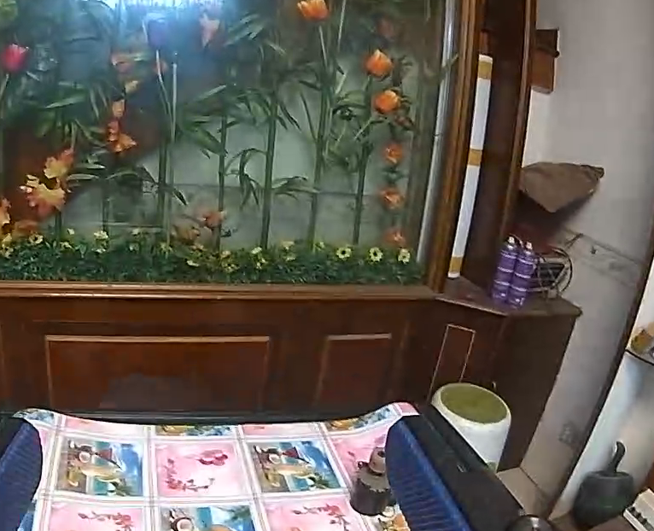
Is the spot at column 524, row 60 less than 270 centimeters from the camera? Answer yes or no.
yes

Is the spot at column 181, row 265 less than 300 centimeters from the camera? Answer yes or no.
yes

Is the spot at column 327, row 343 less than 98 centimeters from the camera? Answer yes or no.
no

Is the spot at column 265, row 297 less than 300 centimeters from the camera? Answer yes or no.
yes

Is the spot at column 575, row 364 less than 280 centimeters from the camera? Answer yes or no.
yes

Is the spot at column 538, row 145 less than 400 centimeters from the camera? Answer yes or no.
yes

